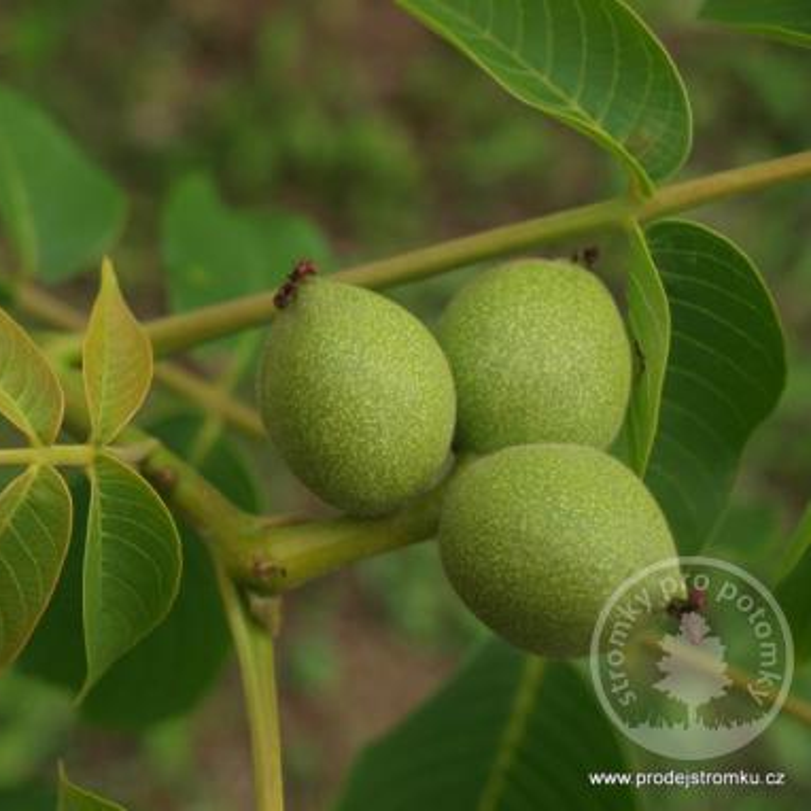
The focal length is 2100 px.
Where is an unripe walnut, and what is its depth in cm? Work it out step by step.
Location: (550, 542)
Opposite edges: (440, 542), (671, 540)
Size in the image = sqrt((671 - 440)**2 + (542 - 540)**2) = 231 px
Real size ~ 4.1 cm
Distance = focal length * real size / size in the image = 2100 * 4.1 / 231 = 37.3 cm
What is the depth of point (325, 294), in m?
0.386
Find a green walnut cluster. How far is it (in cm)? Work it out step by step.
Location: (506, 434)
Opposite edges: (285, 285), (667, 578)
Size in the image = sqrt((667 - 285)**2 + (578 - 285)**2) = 481 px
Real size ~ 8.7 cm
Distance = focal length * real size / size in the image = 2100 * 8.7 / 481 = 38.0 cm
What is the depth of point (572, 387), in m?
0.391
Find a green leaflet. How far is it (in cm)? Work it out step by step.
Location: (708, 374)
Opposite edges: (699, 548), (716, 234)
Size in the image = sqrt((716 - 699)**2 + (548 - 234)**2) = 314 px
Real size ~ 6.2 cm
Distance = focal length * real size / size in the image = 2100 * 6.2 / 314 = 41.5 cm
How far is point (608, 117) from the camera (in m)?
0.399
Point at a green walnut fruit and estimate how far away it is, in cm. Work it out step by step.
Location: (355, 395)
Opposite edges: (304, 279), (400, 504)
Size in the image = sqrt((400 - 304)**2 + (504 - 279)**2) = 245 px
Real size ~ 4.4 cm
Distance = focal length * real size / size in the image = 2100 * 4.4 / 245 = 37.7 cm
